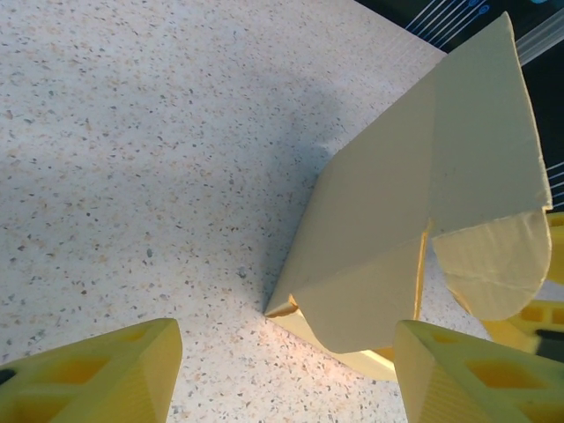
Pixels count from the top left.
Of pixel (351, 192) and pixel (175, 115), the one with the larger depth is pixel (175, 115).
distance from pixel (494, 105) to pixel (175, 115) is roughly 21.1 centimeters
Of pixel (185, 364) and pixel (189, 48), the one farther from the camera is pixel (189, 48).
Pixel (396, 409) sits 26.9 centimeters from the camera.
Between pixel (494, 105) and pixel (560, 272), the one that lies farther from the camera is pixel (560, 272).
